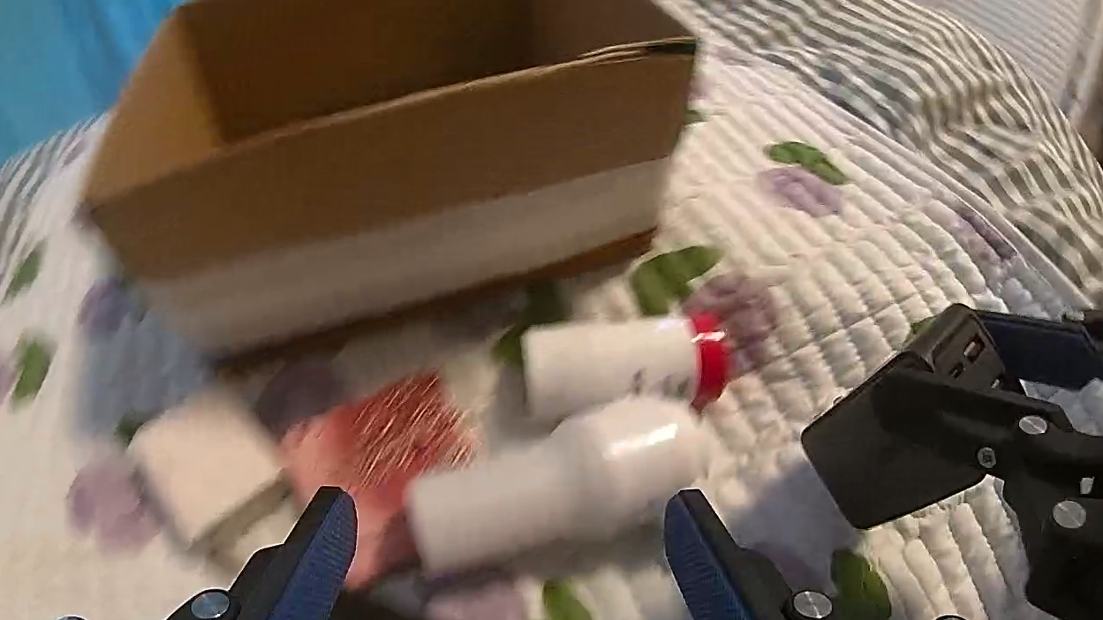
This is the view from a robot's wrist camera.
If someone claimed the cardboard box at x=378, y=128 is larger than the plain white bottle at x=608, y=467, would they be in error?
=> no
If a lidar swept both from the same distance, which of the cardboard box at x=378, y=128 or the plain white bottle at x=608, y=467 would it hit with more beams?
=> the cardboard box
